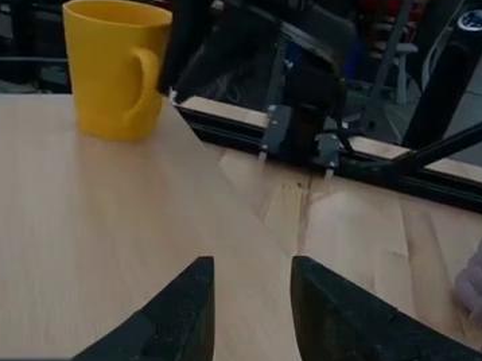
If I draw an arrow from the orange-yellow mug to the gripper, does it point right or left?
a: right
b: left
a
Which side of centre, left or right, is the only one the orange-yellow mug is present in?
a: right
b: left
b
